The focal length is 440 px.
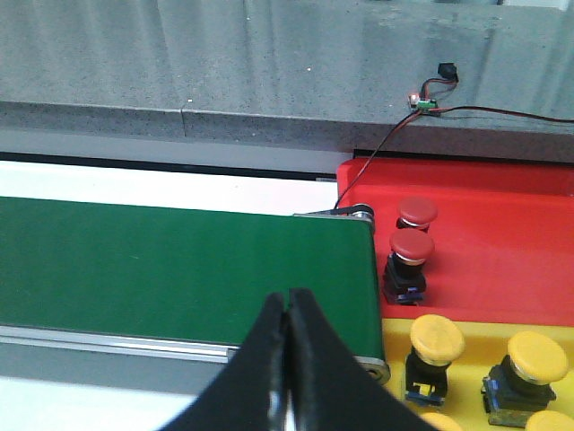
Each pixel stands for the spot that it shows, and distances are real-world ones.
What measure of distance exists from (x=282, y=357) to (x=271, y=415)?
1.9 centimetres

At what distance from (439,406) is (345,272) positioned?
120mm

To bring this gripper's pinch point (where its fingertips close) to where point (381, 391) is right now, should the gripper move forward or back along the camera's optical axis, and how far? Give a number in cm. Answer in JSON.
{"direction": "back", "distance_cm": 4.7}

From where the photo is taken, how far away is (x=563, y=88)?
0.61 m

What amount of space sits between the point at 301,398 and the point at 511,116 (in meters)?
0.56

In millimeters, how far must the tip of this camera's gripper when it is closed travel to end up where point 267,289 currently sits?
242

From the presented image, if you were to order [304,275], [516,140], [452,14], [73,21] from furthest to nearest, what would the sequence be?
[452,14] → [73,21] → [516,140] → [304,275]

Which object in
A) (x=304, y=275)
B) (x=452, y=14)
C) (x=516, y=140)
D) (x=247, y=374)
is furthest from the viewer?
(x=452, y=14)

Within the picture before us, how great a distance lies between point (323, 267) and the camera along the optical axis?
376 mm

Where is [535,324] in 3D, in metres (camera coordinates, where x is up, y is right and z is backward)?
(-0.102, 0.214, -0.379)

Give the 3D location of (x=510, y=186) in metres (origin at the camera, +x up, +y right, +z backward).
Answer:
(0.024, 0.289, -0.567)

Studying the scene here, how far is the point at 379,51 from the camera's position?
731 mm

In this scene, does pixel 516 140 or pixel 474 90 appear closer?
pixel 516 140

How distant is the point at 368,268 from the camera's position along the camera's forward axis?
0.38 meters

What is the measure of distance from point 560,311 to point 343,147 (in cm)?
29.0

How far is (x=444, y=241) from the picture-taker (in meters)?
0.50

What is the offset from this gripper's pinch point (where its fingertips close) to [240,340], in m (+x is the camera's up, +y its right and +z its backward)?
(-0.065, -0.034, -0.201)

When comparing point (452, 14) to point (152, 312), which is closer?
point (152, 312)

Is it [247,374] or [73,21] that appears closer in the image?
[247,374]

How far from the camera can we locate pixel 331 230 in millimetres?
413

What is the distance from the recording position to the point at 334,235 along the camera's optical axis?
40.8cm

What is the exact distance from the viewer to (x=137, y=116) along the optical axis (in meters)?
0.56

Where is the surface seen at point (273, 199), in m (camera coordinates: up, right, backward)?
(0.007, -0.013, -0.566)

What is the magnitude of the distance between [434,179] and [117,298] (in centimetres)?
41.1

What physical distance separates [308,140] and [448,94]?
20.3 cm

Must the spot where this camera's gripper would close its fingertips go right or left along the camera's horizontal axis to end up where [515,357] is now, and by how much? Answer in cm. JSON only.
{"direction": "right", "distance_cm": 15.4}

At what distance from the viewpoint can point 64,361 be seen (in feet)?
1.25
